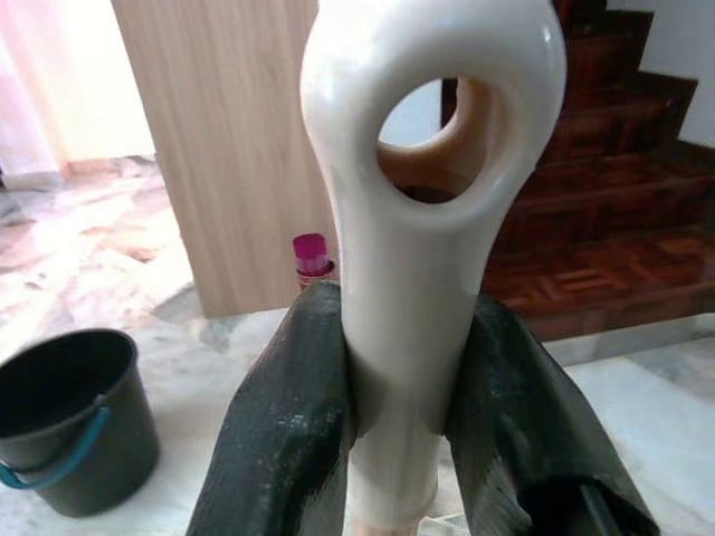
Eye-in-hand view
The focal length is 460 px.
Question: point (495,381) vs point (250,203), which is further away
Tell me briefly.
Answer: Point (250,203) is farther.

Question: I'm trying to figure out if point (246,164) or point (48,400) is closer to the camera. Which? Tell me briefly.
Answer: It looks like point (48,400) is nearer.

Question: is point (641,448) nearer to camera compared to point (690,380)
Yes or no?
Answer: Yes.

